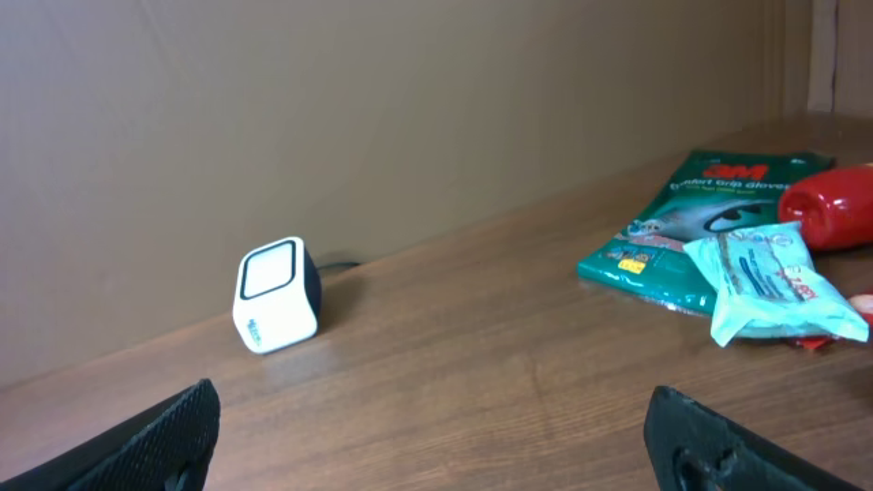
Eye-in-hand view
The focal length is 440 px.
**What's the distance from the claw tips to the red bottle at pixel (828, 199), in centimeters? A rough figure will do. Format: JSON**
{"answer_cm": 39}

